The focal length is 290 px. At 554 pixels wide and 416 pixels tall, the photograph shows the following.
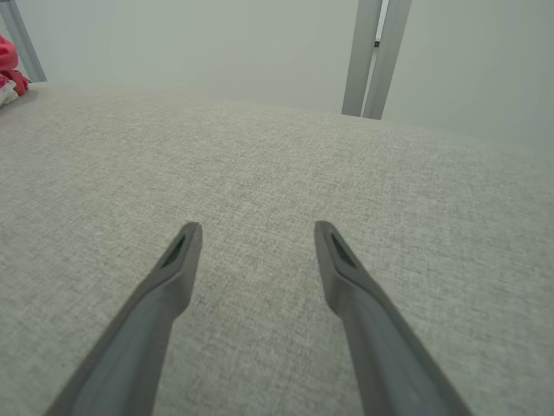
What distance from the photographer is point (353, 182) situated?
0.17m

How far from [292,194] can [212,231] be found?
49 mm

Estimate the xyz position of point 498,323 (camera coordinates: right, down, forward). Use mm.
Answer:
(76, 40, 104)

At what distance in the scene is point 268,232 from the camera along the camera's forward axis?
0.13 metres

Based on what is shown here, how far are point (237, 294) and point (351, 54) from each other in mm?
535

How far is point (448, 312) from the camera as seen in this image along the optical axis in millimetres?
106

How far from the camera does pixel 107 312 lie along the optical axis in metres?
0.10

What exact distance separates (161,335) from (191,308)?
1.19 inches

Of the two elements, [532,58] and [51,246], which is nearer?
[51,246]

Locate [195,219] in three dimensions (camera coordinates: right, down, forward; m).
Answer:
(-0.040, 0.006, 0.137)

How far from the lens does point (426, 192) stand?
0.16 m

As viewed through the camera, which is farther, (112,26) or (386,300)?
(112,26)

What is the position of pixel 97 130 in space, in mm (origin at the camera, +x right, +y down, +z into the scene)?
(-149, -65, 222)

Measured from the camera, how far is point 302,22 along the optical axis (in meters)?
0.52

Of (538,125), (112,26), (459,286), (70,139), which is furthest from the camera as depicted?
(112,26)

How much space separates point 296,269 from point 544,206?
0.14 metres

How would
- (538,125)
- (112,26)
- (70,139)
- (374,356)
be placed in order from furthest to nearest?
1. (112,26)
2. (538,125)
3. (70,139)
4. (374,356)

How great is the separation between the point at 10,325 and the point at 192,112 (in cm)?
20.7

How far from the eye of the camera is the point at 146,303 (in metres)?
0.07

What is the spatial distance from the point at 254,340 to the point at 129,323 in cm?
4.3

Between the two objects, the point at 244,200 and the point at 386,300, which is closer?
the point at 386,300

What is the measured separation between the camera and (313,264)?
120mm

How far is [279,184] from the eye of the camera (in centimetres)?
16.3
